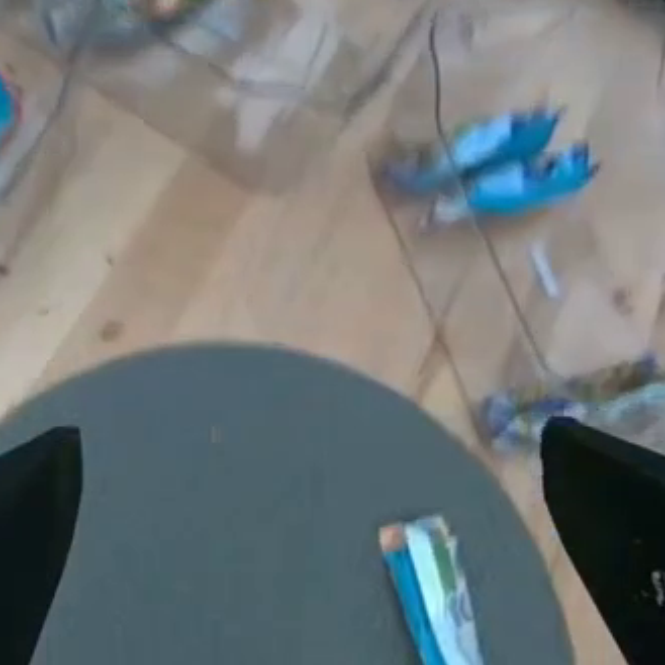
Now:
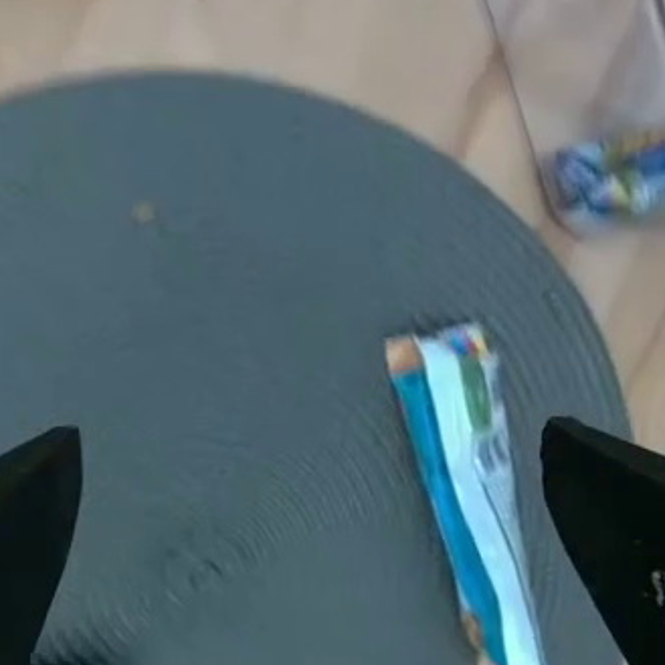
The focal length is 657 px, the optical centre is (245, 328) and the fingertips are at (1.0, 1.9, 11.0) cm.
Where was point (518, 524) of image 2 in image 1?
out of view
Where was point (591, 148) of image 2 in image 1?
[504, 397]
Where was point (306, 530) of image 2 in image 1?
out of view
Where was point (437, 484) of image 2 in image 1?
[422, 634]
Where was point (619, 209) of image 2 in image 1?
[524, 437]
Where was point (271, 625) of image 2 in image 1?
out of view
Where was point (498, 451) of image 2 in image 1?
[463, 612]
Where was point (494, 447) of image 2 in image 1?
[460, 608]
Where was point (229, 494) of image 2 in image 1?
[270, 646]
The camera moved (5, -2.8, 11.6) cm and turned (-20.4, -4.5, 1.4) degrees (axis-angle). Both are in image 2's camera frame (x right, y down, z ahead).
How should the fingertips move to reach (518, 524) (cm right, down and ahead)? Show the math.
Same point in image 1: out of view, so can't triangulate
Estimated depth ≈ 24.8 cm
Right of the camera = (x - centre x) * depth / focal length = (518 - 245) * 24.8 / 657 = 10.3 cm
Down from the camera = (y - centre y) * depth / focal length = (524 - 328) * 24.8 / 657 = 7.4 cm
From the fingertips = (right, down, depth) - fingertips = (10.3, 7.4, 24.8) - (1.0, 1.9, 11.0) = (9.3, 5.5, 13.8) cm
Is that point where the fingertips would close? no
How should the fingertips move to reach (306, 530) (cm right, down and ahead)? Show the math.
Same point in image 1: out of view, so can't triangulate
Estimated depth ≈ 25.9 cm
Right of the camera = (x - centre x) * depth / focal length = (306 - 245) * 25.9 / 657 = 2.4 cm
Down from the camera = (y - centre y) * depth / focal length = (530 - 328) * 25.9 / 657 = 8.0 cm
From the fingertips = (right, down, depth) - fingertips = (2.4, 8.0, 25.9) - (1.0, 1.9, 11.0) = (1.4, 6.1, 14.9) cm
Is that point where the fingertips would close? no
